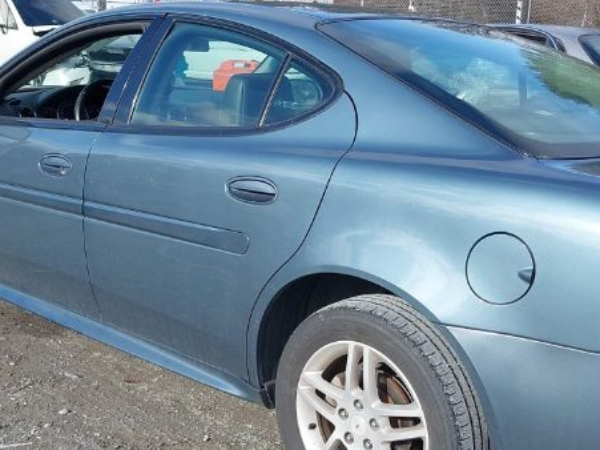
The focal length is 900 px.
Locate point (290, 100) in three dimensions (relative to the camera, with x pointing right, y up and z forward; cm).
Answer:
(-3, 41, 300)

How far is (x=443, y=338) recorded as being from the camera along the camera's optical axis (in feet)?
7.97

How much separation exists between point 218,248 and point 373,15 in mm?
1123

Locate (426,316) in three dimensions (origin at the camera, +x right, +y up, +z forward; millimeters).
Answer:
(349, -252, 2455)

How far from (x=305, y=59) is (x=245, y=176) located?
45 cm

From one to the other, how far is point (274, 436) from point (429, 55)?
150 cm

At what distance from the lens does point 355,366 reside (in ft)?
8.74

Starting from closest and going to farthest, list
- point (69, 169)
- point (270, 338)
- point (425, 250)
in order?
point (425, 250) → point (270, 338) → point (69, 169)

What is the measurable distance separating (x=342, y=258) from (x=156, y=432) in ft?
3.95

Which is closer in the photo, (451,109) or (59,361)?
(451,109)

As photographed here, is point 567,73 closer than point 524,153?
No

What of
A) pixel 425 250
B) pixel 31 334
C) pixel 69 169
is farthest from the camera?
pixel 31 334

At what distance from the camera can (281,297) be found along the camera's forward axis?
285 centimetres

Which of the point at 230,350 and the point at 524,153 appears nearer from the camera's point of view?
the point at 524,153

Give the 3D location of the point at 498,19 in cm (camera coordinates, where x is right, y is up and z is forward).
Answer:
(486, 501, 2217)

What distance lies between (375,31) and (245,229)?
0.88m

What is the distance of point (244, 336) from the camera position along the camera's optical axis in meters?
2.95

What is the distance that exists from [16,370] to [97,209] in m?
0.98

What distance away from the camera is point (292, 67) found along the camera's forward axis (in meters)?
3.05

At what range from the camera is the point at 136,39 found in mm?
3639

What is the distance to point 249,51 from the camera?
10.5 ft

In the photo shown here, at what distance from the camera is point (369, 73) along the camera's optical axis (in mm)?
2845

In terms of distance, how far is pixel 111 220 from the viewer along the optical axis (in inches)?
131
